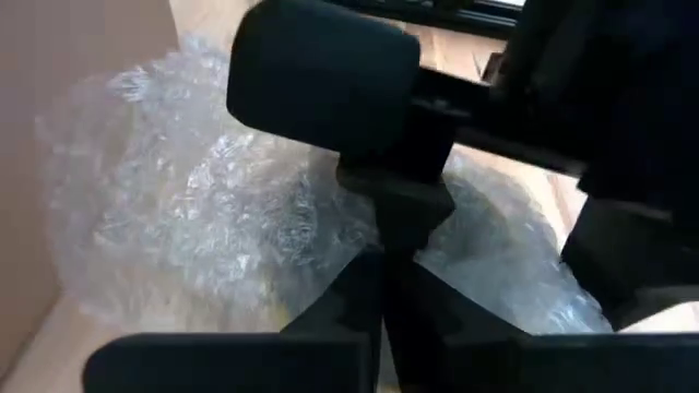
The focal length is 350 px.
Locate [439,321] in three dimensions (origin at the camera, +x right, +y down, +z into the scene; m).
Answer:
(0.015, 0.021, 0.062)

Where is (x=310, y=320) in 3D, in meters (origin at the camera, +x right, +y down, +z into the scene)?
(-0.007, 0.021, 0.062)

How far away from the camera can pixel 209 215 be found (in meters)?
0.134

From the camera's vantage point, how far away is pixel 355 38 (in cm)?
7.1

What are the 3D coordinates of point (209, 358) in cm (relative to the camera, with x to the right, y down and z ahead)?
(-1.4, 1.6, 3.5)

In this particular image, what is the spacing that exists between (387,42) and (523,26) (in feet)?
0.125

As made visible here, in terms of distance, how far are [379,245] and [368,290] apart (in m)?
0.041

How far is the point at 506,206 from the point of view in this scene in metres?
0.133

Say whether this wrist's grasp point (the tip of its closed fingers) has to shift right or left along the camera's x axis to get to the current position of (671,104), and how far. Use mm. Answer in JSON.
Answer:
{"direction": "right", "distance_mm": 41}

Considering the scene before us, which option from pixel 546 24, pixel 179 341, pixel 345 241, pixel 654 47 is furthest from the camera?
pixel 345 241

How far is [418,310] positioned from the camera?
0.067m

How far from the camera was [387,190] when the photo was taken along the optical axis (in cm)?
10.2

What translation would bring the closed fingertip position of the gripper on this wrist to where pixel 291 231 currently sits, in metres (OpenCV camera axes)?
(-0.031, -0.008, 0.014)

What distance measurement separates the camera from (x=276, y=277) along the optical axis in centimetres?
12.0

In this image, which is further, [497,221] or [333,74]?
[497,221]

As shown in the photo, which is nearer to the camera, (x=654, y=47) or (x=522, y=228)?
(x=654, y=47)

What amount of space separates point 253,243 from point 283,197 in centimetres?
2.0

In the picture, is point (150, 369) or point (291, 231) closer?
point (150, 369)

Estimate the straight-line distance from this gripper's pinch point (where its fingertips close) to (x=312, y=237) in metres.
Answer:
0.027

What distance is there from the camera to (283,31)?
0.070 meters

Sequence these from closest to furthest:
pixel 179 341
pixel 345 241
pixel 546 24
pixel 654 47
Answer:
pixel 179 341, pixel 654 47, pixel 546 24, pixel 345 241

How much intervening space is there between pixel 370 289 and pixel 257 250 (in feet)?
0.206

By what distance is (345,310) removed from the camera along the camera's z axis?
6.5 cm

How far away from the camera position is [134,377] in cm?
3.5

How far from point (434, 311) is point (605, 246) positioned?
79mm

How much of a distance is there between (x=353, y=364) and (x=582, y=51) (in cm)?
7.2
